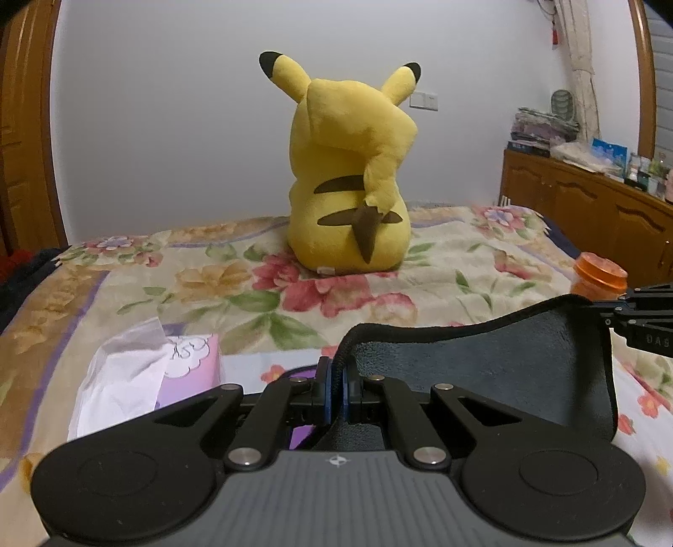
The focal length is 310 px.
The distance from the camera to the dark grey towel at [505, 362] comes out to 0.210 m.
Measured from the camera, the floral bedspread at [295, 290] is 0.502 m away.
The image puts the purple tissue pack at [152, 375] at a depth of 0.212 m.
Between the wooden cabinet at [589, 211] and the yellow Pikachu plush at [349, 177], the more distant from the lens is the wooden cabinet.
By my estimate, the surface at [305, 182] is 0.552 m from the camera.
